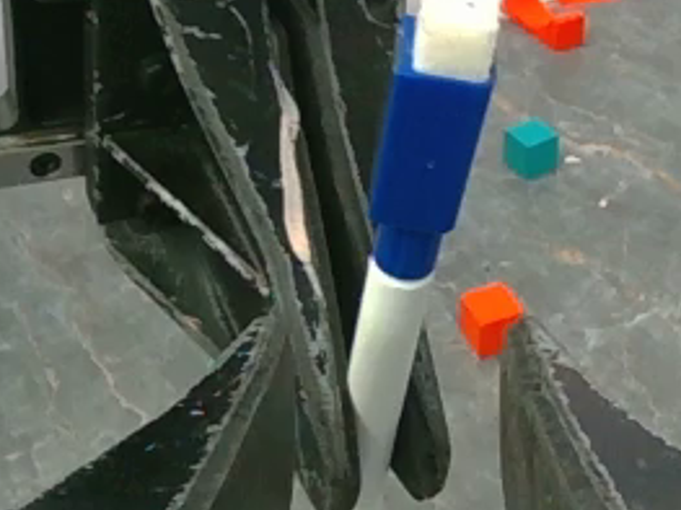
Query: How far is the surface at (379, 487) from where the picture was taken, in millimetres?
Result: 181 mm.
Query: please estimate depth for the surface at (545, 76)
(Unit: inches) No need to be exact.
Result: 31 in.
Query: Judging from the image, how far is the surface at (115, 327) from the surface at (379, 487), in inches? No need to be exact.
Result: 18 in.
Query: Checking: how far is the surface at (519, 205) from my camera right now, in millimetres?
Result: 673 mm.
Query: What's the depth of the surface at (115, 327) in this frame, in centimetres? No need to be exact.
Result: 61 cm.
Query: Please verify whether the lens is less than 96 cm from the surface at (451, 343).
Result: Yes.
